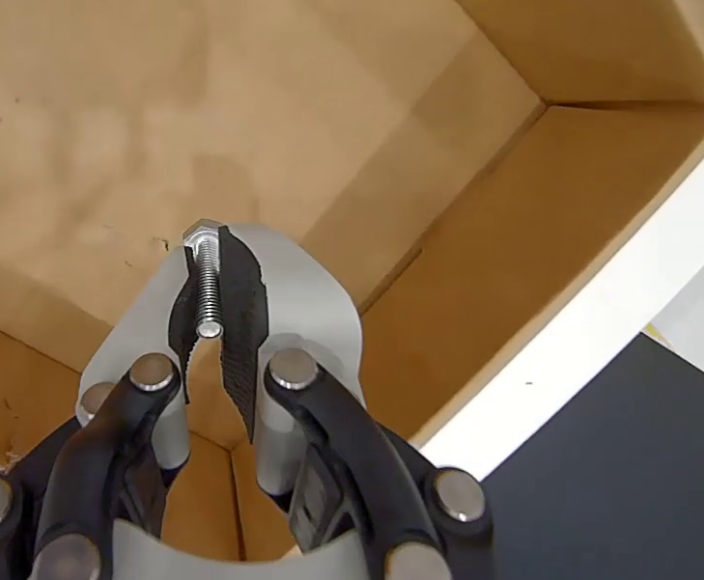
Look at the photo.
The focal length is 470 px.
[request] Find the depth of the point at (365,165). Roughly is fine.
[reply] 18 centimeters
[request] Along the viewing direction, how far away is the bolt located at (207,287)? Roughly is fine.
[reply] 12 centimeters
[request] Which of the point at (577,560) and the point at (43,136) is the camera farther from?
[reply] the point at (577,560)
[request] Looking at this photo, what's the depth of the point at (433,505)? Roughly is fine.
[reply] 8 centimeters
[request] which one is more distant the point at (467,542) or the point at (232,149)
[reply] the point at (232,149)
